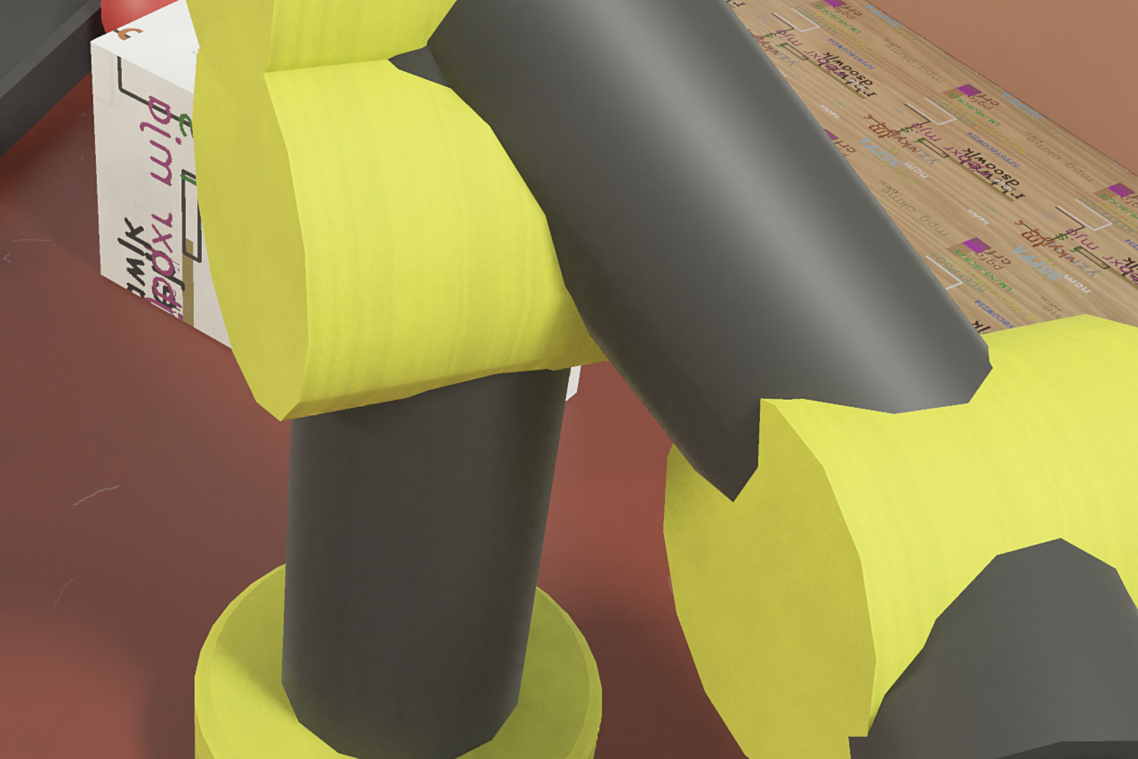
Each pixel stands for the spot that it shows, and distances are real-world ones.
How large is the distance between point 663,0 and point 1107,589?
13.7cm

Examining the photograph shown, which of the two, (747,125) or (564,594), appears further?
(564,594)

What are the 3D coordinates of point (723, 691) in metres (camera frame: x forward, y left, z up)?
(0.387, -0.032, -0.065)

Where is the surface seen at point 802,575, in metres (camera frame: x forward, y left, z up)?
(0.347, -0.044, -0.037)

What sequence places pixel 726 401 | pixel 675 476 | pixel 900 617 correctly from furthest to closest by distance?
pixel 675 476, pixel 726 401, pixel 900 617

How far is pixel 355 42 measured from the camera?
0.34 meters

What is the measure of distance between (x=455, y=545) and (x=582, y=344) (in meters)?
0.06

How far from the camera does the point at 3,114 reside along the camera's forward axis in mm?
699

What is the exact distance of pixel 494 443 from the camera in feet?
1.31

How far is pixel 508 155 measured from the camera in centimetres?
35.3

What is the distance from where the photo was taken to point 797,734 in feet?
1.18

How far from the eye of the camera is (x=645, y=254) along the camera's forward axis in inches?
13.72

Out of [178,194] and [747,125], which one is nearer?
[747,125]

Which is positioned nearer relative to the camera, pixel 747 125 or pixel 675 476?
pixel 747 125

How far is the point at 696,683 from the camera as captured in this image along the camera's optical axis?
0.54 metres

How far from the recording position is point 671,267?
0.35m

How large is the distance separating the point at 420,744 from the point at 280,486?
15.0cm

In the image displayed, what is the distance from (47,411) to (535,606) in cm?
19.0

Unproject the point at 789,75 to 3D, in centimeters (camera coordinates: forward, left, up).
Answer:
(239.7, -28.5, 39.4)

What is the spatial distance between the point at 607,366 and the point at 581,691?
7.35 inches

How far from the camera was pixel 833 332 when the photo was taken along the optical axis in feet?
1.14

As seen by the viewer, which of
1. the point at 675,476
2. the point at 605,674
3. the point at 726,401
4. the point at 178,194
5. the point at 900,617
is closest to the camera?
the point at 900,617

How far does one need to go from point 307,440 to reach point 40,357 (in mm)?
239
